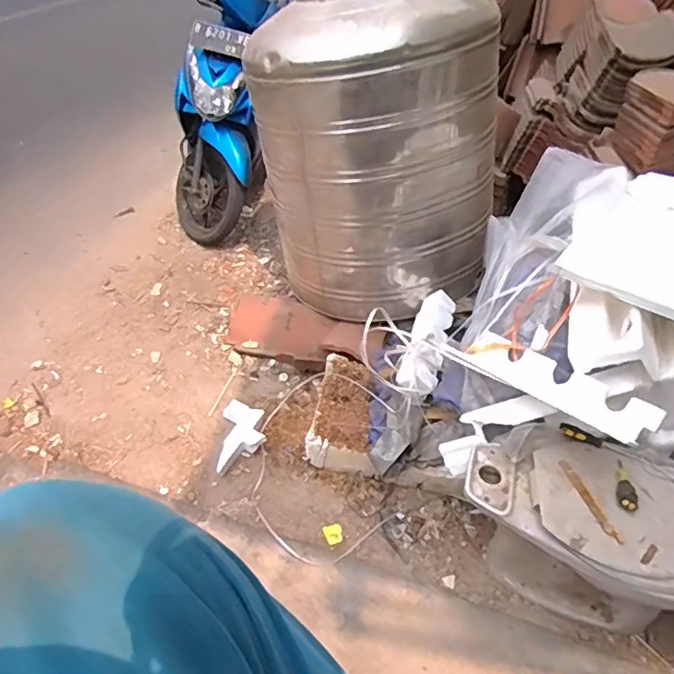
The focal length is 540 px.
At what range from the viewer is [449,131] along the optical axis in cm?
175.3

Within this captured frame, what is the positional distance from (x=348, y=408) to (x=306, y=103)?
960 millimetres

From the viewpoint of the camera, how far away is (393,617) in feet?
4.546

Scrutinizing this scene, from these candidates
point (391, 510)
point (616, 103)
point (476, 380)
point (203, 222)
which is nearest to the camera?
point (476, 380)

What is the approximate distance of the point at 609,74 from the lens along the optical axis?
218.3 cm

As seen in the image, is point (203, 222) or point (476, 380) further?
point (203, 222)

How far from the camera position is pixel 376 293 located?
2028 mm

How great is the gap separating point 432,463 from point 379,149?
1.007 metres

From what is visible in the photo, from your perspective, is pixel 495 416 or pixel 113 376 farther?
pixel 113 376

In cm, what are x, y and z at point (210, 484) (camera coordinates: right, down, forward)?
(-40.3, 46.8, 166.6)

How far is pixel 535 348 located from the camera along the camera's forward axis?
1.433m

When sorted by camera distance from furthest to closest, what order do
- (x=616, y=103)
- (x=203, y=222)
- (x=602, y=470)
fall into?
(x=203, y=222)
(x=616, y=103)
(x=602, y=470)

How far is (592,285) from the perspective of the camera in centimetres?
133.7

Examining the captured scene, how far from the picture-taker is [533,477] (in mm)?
1321

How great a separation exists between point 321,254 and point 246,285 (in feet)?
1.788

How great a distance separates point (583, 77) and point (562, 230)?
1121mm

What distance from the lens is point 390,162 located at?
179.3 centimetres

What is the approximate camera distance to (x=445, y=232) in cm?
193.8

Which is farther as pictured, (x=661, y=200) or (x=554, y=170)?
(x=554, y=170)

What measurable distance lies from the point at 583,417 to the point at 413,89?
1.055 m

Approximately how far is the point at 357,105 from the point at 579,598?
5.039 feet

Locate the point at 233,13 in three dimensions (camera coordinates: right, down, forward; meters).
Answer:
(-0.438, -1.344, 2.246)

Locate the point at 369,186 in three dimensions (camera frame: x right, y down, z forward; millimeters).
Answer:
(104, -506, 1834)
